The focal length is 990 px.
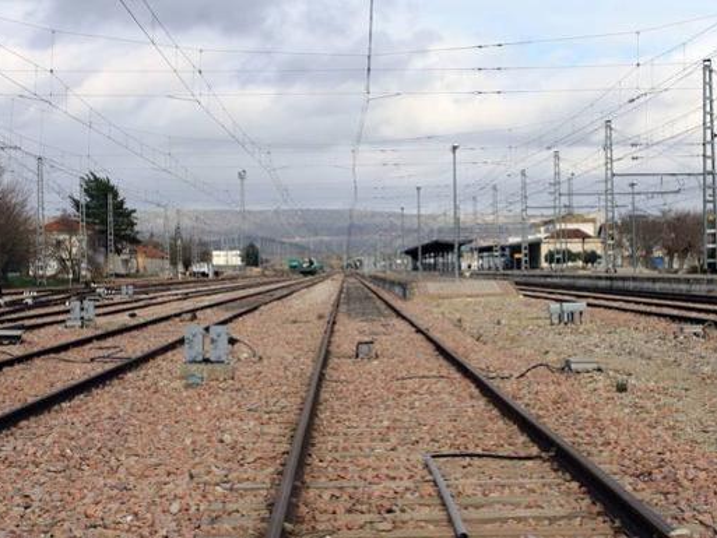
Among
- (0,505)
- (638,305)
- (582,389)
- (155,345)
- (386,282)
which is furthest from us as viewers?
(386,282)

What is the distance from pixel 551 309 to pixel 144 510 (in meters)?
22.4

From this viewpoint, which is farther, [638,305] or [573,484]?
[638,305]

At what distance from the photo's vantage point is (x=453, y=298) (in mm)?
47184

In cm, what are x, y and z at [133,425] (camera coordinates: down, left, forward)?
(181, 260, 1157)

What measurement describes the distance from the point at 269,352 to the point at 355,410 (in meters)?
8.48

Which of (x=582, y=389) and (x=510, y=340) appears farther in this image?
(x=510, y=340)

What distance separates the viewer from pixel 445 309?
39708 mm

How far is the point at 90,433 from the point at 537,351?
39.1 ft

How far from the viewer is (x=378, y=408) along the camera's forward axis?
496 inches

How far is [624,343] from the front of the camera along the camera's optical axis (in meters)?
22.4

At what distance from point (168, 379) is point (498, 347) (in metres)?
8.81

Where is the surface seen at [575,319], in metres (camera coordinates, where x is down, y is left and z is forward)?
(1.50, -6.46, 29.49)

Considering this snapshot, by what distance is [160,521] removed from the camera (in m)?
7.25

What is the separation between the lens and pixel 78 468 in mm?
9160

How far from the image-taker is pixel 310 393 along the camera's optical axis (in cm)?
1322

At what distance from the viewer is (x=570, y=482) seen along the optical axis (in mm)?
8201

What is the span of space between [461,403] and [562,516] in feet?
19.1

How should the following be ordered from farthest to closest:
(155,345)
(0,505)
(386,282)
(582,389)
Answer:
(386,282), (155,345), (582,389), (0,505)

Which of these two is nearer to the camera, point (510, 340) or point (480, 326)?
point (510, 340)

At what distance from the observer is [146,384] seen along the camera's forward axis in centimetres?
1541

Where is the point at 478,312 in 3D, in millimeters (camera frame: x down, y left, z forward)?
(1630, -4522, 37275)

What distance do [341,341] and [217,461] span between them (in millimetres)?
14301
